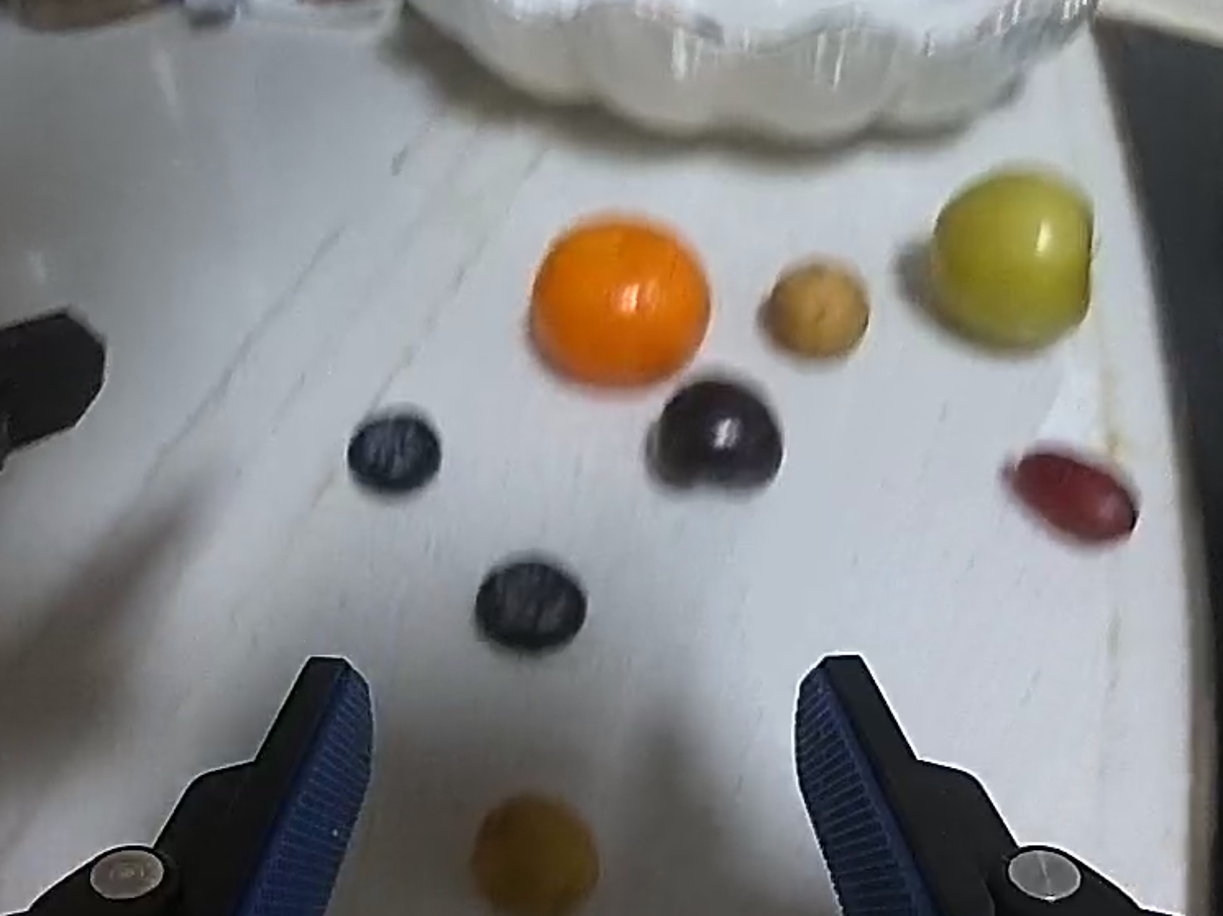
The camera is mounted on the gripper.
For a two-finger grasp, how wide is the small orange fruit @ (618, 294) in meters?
Approx. 0.044m.
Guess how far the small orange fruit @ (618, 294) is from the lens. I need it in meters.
Approx. 0.243m.
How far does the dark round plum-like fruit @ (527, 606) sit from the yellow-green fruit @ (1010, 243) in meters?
Approx. 0.149m.
